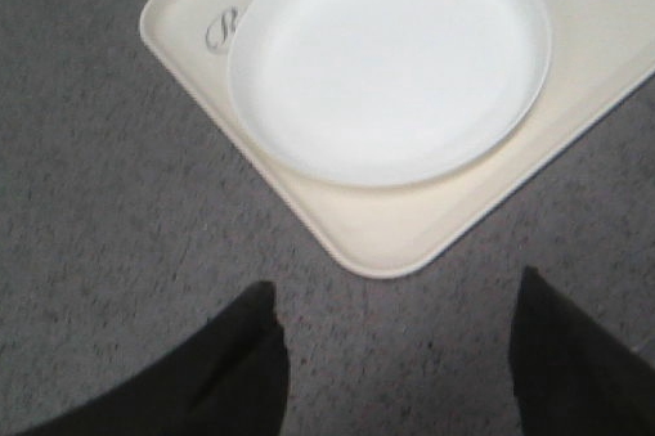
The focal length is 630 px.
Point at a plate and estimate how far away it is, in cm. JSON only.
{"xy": [390, 57], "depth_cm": 36.9}
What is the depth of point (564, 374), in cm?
9.5
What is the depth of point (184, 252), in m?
0.33
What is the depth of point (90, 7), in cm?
43.5
